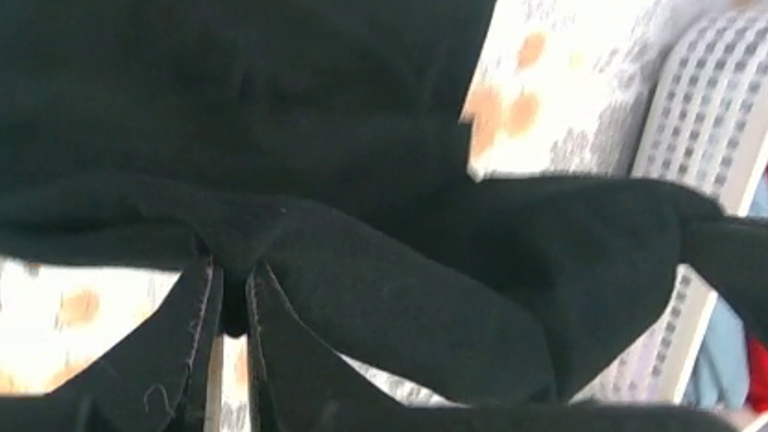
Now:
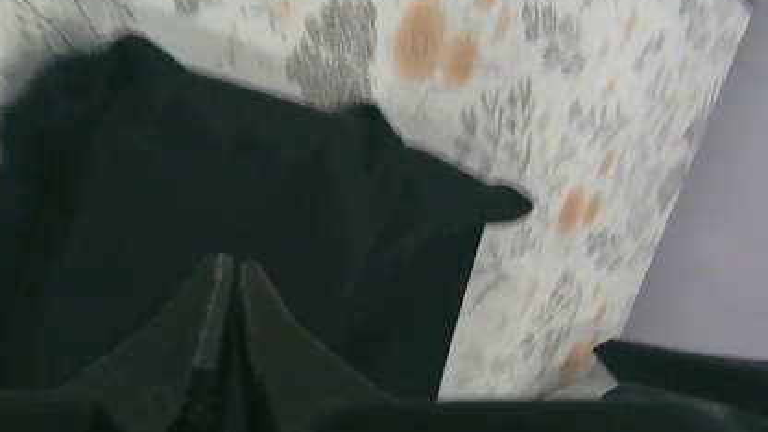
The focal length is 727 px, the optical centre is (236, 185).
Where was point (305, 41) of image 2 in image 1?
out of view
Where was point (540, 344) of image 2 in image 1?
out of view
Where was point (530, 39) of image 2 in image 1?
out of view
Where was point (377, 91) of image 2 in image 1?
out of view
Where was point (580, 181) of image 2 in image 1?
out of view
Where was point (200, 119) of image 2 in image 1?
out of view
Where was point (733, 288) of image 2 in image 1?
out of view
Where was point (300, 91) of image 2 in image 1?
out of view
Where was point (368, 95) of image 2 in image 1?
out of view
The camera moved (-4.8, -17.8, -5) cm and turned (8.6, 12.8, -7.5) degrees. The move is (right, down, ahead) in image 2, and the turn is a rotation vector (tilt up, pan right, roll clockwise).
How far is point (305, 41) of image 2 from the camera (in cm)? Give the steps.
Same point in image 1: out of view, so can't triangulate
Estimated depth ≈ 29.5 cm
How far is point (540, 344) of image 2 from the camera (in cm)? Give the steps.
Same point in image 1: out of view, so can't triangulate
Estimated depth ≈ 57.7 cm
